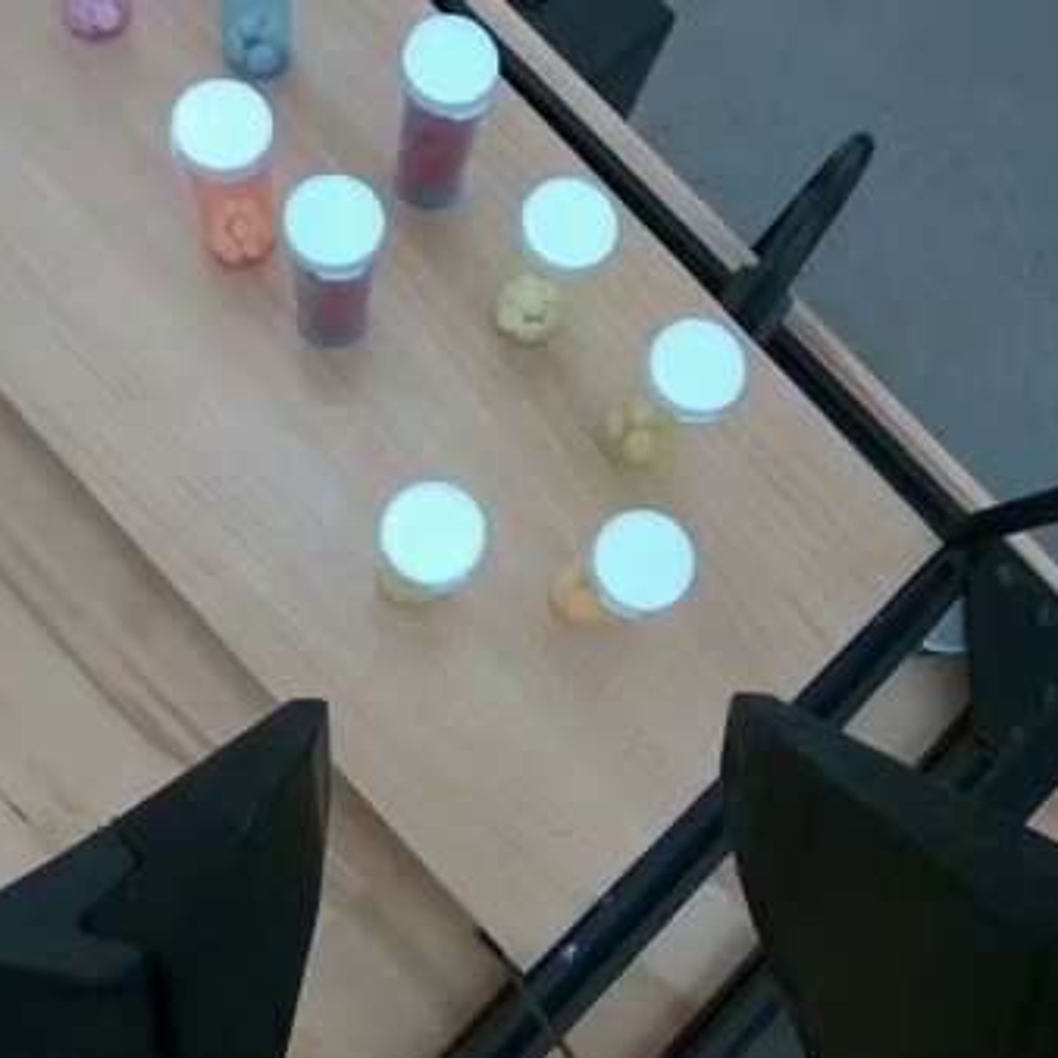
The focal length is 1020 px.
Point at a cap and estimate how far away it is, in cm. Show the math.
Location: (696, 364)
Endpoints: (698, 320), (698, 421)
Size in pixels = 421 − 320 = 101 px
Physical size ≈ 2.7 cm
Distance from the camera = focal length × physical size / size in pixels = 1020 × 2.7 / 101 = 27.3 cm
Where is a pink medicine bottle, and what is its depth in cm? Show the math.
Location: (446, 51)
Endpoints: (405, 110), (483, 114)
Size in pixels = √((483 − 405)² + (114 − 110)²) = 78 px
Physical size ≈ 2.2 cm
Distance from the camera = focal length × physical size / size in pixels = 1020 × 2.2 / 78 = 28.8 cm
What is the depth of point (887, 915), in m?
0.074
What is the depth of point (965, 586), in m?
0.356
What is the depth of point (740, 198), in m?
1.373
